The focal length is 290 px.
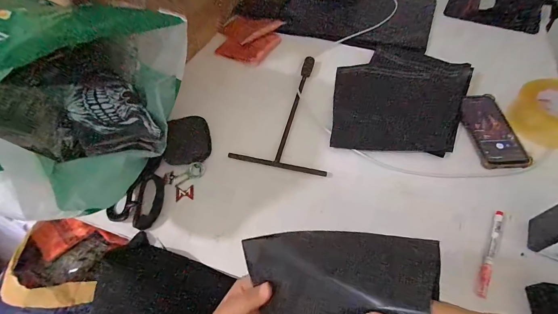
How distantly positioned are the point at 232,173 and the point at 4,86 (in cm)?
35.9

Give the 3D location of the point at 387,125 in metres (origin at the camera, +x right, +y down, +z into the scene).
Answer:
(0.205, -0.060, 0.545)

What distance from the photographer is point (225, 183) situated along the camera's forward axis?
50.2cm

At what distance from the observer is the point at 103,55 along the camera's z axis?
0.487 meters

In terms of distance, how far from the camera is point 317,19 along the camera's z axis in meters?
0.780

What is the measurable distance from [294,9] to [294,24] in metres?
0.052

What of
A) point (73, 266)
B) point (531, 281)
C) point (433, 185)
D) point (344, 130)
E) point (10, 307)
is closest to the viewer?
point (531, 281)

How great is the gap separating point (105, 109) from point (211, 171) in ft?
0.641

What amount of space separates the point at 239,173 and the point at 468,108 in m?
0.454

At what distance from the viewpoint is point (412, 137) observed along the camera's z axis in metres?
0.527

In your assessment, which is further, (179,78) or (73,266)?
(73,266)

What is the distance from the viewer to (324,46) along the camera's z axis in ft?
2.280

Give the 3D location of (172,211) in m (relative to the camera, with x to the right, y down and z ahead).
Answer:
(-0.176, 0.090, 0.474)

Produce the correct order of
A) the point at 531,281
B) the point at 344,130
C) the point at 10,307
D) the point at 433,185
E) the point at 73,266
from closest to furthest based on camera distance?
the point at 531,281 < the point at 433,185 < the point at 344,130 < the point at 10,307 < the point at 73,266

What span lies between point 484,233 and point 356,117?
0.277 m

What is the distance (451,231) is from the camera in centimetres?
43.9

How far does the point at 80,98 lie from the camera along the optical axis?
1.460ft

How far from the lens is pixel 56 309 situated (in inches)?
26.32

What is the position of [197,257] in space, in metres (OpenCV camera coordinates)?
(-0.125, 0.154, 0.440)

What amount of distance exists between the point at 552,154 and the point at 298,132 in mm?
438

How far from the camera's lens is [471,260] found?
0.411 meters

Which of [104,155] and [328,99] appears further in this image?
[328,99]

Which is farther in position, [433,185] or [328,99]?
[328,99]
